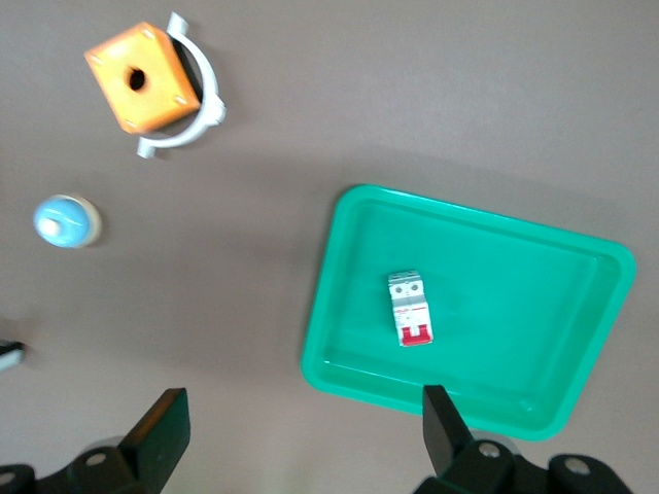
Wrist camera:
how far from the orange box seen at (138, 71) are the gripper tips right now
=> Approximately 0.370 meters.
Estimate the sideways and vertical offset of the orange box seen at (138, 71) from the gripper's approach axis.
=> It's 0.177 meters left and 0.206 meters up.
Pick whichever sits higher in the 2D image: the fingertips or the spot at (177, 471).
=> The fingertips are higher in the 2D image.
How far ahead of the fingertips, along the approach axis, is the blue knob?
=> Estimated 0.306 meters.
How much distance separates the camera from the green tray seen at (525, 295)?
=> Approximately 0.470 meters.
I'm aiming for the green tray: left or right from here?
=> It's right for the green tray.
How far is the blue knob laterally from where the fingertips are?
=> Maybe 0.294 meters left.
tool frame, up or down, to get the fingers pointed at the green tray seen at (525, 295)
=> The gripper should go down.
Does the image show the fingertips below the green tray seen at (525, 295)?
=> Yes.
